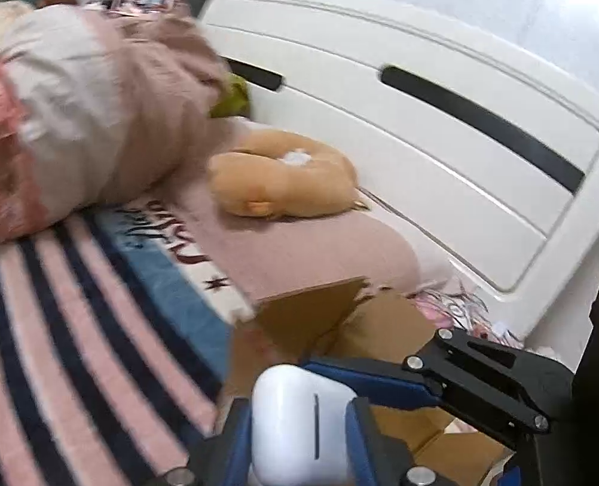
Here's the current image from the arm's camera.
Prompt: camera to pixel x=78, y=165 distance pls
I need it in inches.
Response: 18.7 inches.

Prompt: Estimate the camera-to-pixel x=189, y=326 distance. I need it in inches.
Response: 18.1 inches.

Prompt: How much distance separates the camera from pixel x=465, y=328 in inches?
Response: 24.7 inches.

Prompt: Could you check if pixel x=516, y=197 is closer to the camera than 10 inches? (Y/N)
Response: N.

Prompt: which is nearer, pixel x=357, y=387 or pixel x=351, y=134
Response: Pixel x=357, y=387.

